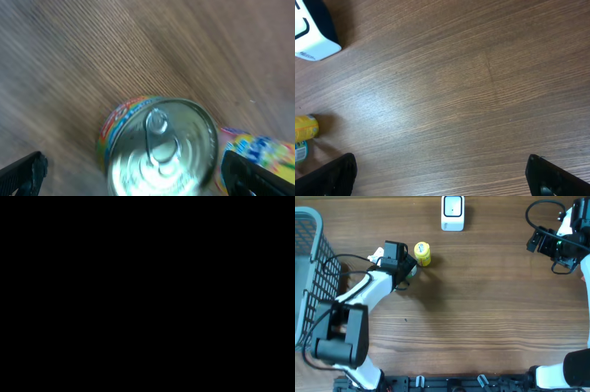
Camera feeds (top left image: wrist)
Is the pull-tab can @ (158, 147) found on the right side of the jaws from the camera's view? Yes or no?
yes
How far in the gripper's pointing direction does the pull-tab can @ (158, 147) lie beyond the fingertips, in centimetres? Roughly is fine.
1 centimetre
